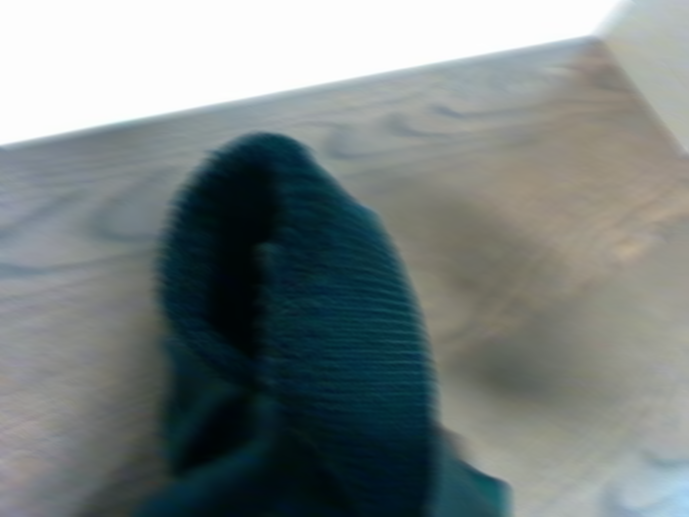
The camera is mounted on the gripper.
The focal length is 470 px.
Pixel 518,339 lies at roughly 478 mm from the camera.
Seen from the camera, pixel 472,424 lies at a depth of 430 mm.
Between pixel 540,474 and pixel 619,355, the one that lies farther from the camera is pixel 619,355.
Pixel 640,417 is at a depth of 475 mm.
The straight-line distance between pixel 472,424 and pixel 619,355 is 209 mm.
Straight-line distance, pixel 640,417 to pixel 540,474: 148 mm.
